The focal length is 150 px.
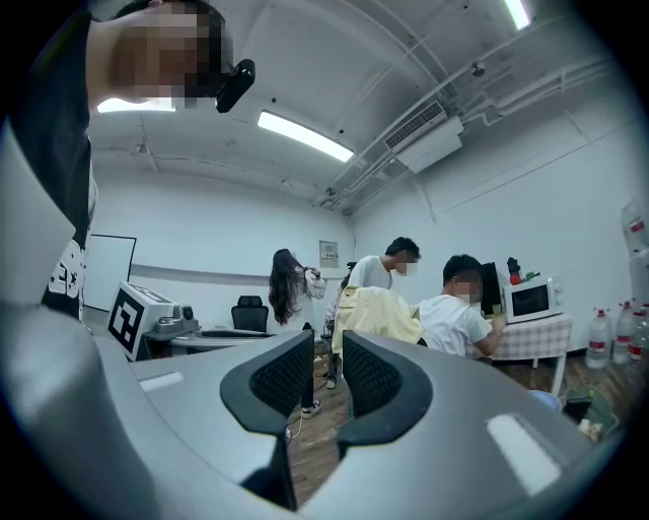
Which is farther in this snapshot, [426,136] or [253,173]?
[253,173]

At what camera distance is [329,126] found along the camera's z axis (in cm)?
187.3

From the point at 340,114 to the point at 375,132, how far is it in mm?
666

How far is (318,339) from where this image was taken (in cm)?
259.4

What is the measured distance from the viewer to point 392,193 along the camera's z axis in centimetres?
268.8

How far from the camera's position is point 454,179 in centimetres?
172.4

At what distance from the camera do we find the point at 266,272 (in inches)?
96.42

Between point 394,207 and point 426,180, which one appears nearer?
point 426,180

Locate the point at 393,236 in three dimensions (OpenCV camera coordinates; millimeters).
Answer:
(1232, -380, 2658)

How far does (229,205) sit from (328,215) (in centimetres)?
201.1

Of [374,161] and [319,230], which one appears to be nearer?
[374,161]

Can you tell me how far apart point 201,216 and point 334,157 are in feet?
7.978

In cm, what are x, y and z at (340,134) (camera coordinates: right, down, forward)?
(21.3, -191.2, 202.1)

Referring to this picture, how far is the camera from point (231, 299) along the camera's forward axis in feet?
6.872

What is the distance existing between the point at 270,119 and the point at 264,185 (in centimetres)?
155.7

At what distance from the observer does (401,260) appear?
1.048 meters

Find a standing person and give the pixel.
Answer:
(290,289)

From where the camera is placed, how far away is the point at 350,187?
2801 mm
